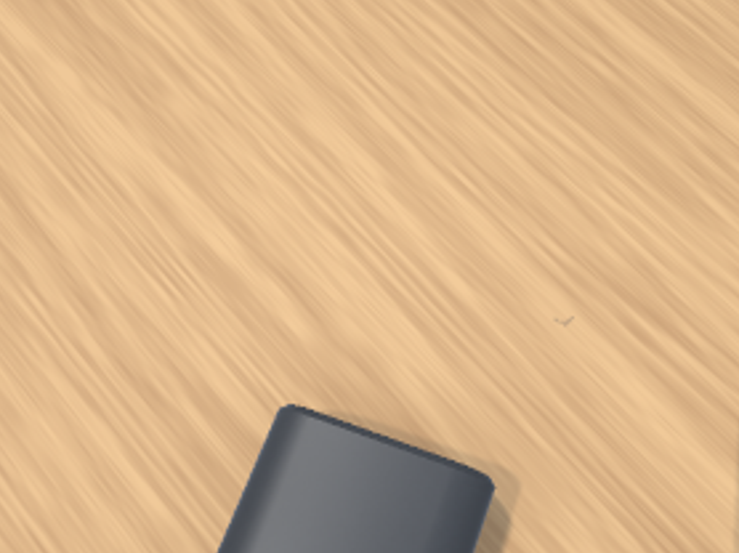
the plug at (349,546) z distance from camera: 11.3cm
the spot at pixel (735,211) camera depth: 14.1cm
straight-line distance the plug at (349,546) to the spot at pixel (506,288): 5.6cm
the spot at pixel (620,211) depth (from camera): 14.4cm
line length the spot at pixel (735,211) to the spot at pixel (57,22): 14.9cm
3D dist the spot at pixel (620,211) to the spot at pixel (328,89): 6.6cm
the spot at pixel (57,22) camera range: 17.5cm
